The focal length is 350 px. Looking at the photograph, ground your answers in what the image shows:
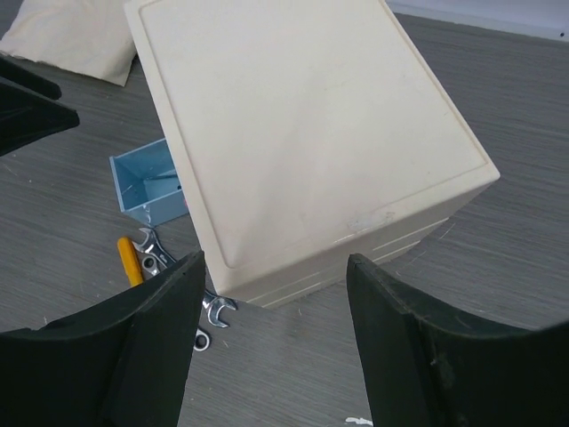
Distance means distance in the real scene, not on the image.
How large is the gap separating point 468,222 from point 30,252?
57.1cm

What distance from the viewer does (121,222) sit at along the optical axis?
46.9cm

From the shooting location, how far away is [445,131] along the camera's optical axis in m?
0.20

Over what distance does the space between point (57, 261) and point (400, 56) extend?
0.47 meters

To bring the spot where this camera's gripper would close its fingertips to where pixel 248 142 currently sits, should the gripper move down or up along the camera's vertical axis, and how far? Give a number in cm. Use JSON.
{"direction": "up", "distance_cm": 6.3}

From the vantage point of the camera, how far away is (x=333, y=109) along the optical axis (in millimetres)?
215

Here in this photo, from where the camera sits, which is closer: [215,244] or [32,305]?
[215,244]

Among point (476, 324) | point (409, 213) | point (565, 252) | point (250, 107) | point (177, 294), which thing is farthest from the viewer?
point (565, 252)

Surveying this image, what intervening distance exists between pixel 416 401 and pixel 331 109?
17.6cm

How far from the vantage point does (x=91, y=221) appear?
0.47m

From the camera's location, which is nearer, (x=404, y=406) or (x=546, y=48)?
(x=404, y=406)

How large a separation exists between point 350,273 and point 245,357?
1.005ft

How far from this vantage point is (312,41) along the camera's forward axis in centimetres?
23.4

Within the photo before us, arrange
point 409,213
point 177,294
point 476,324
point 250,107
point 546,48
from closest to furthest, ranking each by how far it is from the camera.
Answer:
point 476,324, point 177,294, point 409,213, point 250,107, point 546,48

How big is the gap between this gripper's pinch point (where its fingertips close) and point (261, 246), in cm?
4.3

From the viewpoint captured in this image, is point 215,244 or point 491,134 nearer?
point 215,244

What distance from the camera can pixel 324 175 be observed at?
0.20 meters

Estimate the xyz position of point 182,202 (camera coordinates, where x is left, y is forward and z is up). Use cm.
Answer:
(11.9, 42.8, 1.9)

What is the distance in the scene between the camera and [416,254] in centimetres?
41.7

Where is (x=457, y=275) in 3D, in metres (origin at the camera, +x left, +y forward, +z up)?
(-0.208, 0.405, -0.067)

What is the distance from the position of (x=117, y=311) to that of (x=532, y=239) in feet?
1.53

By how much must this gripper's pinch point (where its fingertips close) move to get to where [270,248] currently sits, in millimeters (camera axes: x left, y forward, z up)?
(3, 42, 1)

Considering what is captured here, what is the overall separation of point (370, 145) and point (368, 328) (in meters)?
0.12

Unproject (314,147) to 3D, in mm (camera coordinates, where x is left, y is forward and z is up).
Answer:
(-21, 208, 42)

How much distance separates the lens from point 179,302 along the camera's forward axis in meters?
0.11

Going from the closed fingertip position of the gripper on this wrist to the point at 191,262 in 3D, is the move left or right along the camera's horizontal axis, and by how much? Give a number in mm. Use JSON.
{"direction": "left", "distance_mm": 31}

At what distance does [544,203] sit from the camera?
41.8 cm
